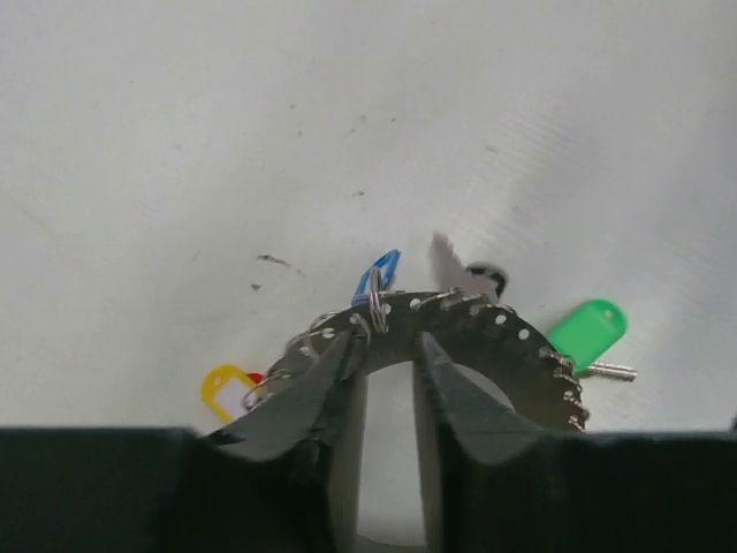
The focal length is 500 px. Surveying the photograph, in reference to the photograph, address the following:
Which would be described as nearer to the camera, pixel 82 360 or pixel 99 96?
pixel 82 360

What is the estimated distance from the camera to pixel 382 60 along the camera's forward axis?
0.277m

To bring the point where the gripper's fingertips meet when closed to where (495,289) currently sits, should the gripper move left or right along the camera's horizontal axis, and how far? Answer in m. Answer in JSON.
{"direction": "right", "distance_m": 0.058}

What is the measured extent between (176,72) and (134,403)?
7.19 inches

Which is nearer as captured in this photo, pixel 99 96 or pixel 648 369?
pixel 648 369

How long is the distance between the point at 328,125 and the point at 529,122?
10.8cm

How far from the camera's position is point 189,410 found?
0.250 m

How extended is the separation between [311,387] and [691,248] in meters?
0.228

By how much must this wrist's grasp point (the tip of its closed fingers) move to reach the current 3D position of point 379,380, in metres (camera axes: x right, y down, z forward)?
(0.000, 0.031, 0.095)

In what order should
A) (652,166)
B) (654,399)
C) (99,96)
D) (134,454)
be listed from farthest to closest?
(99,96), (652,166), (654,399), (134,454)

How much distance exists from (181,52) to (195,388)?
0.188 metres

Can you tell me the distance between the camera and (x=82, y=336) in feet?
0.864

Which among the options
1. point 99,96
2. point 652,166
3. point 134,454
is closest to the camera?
point 134,454

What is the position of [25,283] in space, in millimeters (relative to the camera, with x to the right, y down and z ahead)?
(-182, 4, 272)

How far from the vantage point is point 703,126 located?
0.836 feet

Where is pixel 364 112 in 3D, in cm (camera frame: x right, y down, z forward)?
(-0.2, -8.9, 27.3)

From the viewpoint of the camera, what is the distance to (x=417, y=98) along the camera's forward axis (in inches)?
10.69

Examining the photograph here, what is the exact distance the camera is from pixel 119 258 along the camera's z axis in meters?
0.270

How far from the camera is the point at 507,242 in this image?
0.830 feet

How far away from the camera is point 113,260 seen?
270 millimetres

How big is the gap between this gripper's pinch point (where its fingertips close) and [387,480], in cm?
11.5

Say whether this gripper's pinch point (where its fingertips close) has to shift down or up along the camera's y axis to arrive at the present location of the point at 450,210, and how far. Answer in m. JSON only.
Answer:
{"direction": "up", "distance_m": 0.054}

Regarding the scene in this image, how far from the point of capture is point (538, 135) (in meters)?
0.262

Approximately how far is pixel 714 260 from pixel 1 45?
415 millimetres

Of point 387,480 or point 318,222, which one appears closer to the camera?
point 387,480

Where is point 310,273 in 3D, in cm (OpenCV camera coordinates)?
(-2.9, -0.1, 25.9)

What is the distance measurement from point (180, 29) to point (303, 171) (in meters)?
0.116
